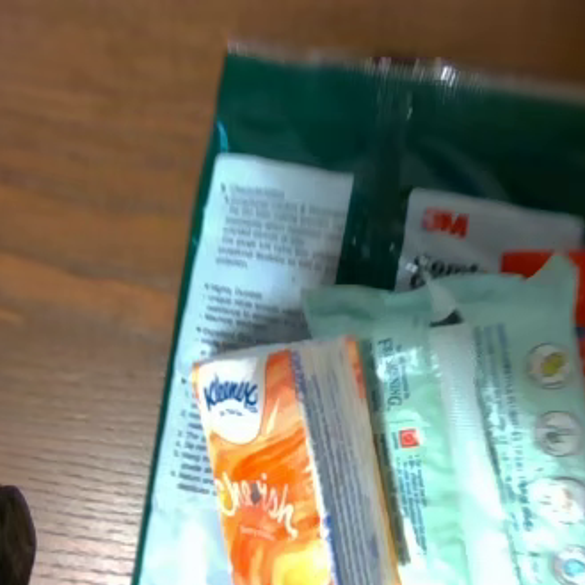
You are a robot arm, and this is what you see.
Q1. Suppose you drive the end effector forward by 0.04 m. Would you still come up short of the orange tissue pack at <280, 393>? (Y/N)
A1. Y

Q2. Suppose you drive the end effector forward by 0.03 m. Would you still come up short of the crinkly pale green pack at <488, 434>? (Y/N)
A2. Y

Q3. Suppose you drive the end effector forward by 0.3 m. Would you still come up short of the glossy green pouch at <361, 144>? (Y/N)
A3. N

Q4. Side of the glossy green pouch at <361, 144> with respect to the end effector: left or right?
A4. right

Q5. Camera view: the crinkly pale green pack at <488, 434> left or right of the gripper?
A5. right

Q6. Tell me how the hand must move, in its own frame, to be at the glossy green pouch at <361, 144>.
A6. 0.018 m to the right / 0.043 m up / 0.135 m forward

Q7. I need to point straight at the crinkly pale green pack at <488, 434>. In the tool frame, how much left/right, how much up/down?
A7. 0.051 m to the right / 0.027 m down

